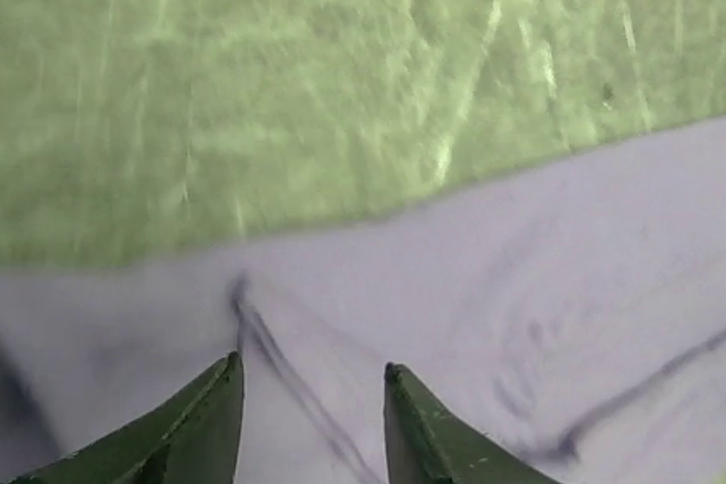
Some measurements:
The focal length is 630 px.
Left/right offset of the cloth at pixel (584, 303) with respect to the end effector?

right 15cm

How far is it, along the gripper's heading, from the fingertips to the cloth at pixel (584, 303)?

16cm

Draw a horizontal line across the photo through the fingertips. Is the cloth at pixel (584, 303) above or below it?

above

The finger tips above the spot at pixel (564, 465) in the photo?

yes

